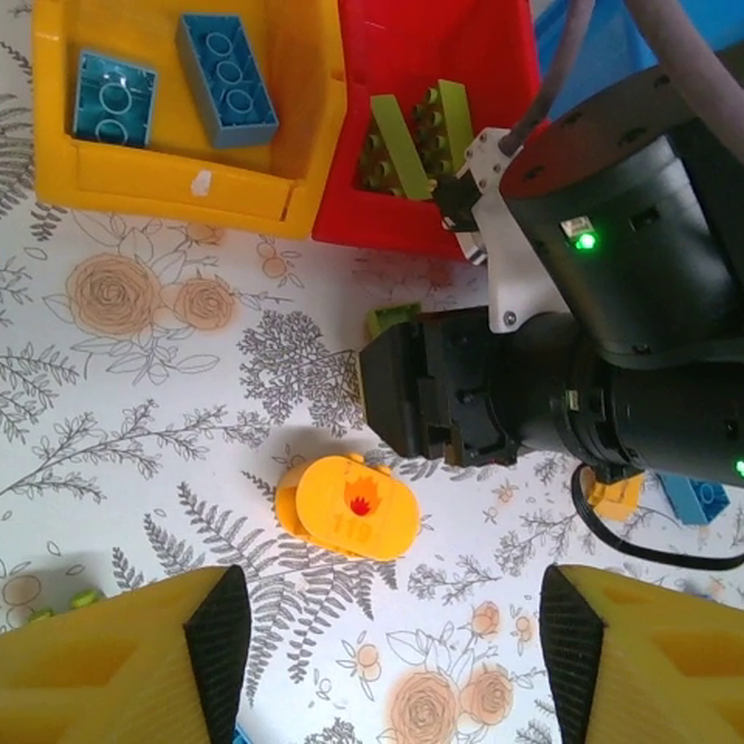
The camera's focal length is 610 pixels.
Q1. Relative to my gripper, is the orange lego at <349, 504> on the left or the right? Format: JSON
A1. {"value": "left"}

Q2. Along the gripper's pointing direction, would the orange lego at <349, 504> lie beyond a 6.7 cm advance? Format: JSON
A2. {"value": true}

